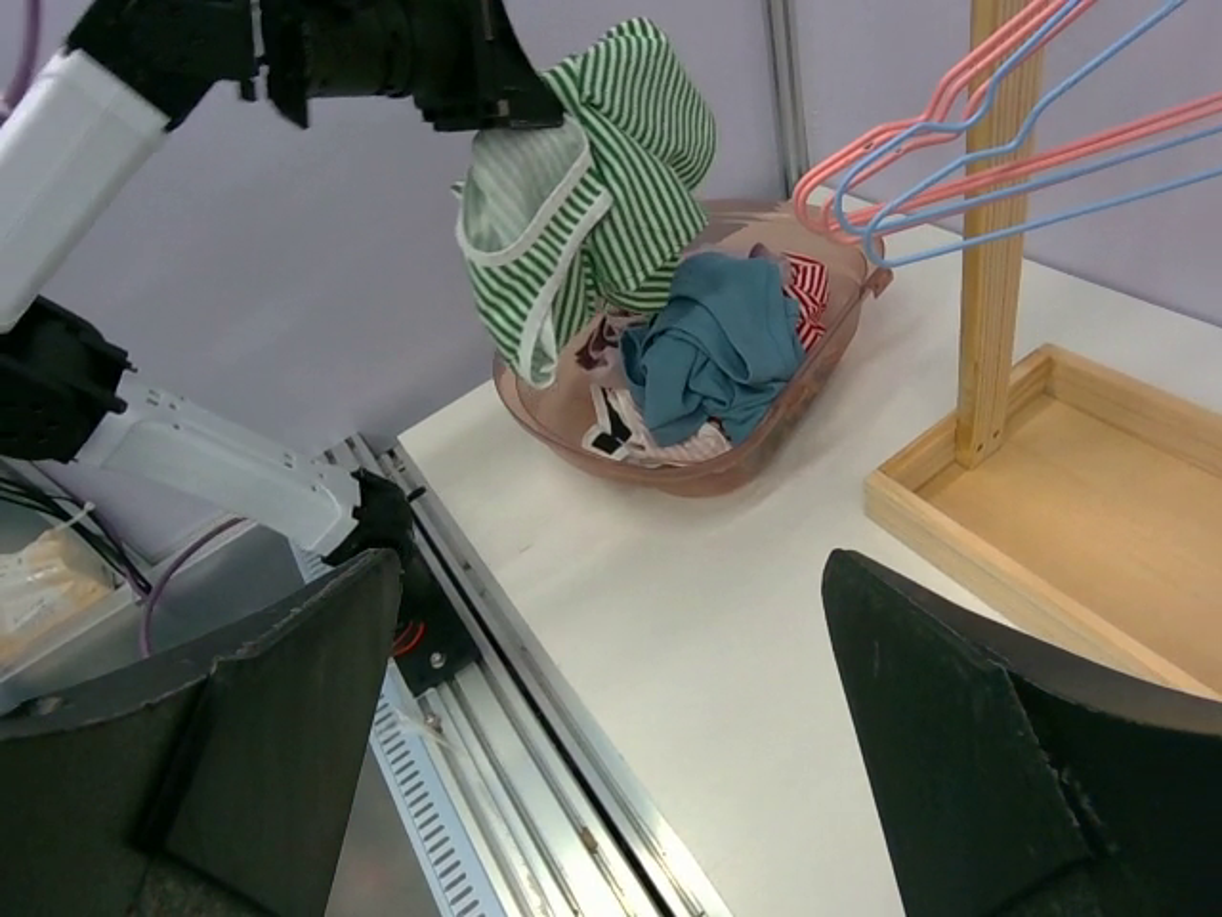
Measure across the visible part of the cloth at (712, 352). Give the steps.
True span ≈ 20.6 cm
Edges: (649, 428), (780, 271)
Span in pixels = sqrt((780 - 649)^2 + (428 - 271)^2) = 204 px
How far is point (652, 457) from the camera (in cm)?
73.5
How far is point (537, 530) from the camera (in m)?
0.763
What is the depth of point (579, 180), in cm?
53.9
